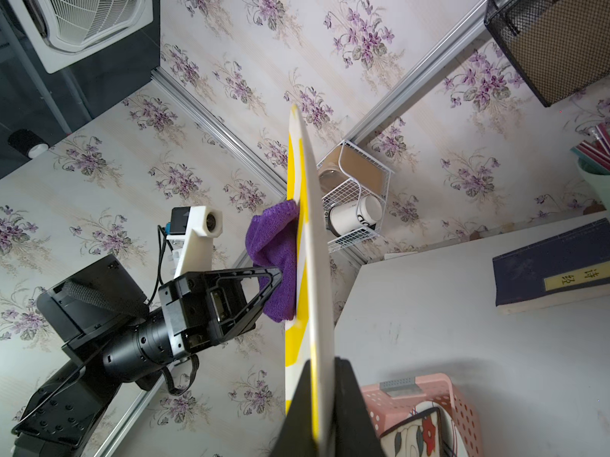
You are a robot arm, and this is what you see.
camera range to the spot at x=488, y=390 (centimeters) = 40
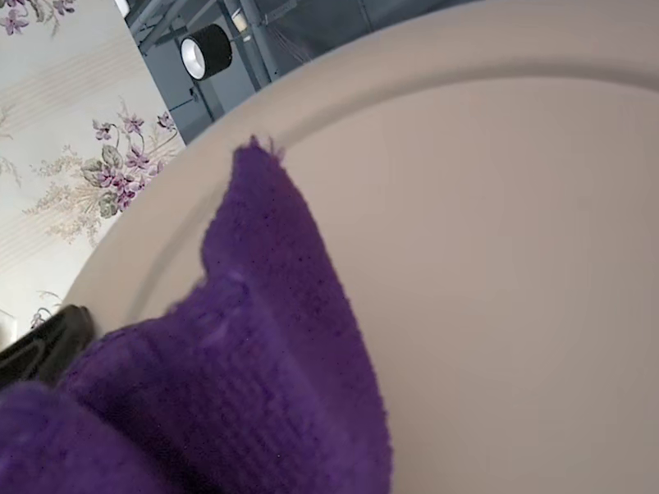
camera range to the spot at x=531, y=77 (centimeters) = 13
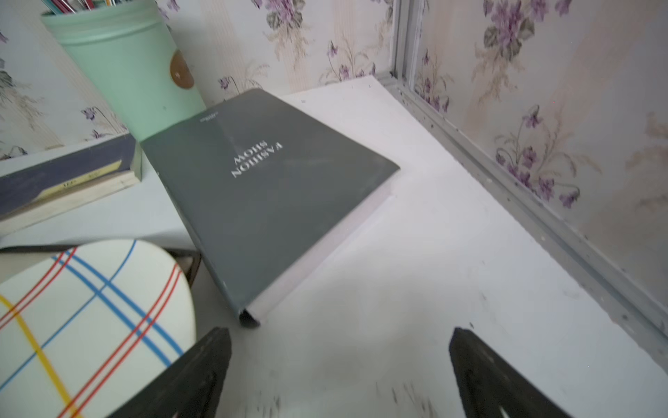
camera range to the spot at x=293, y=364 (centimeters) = 16
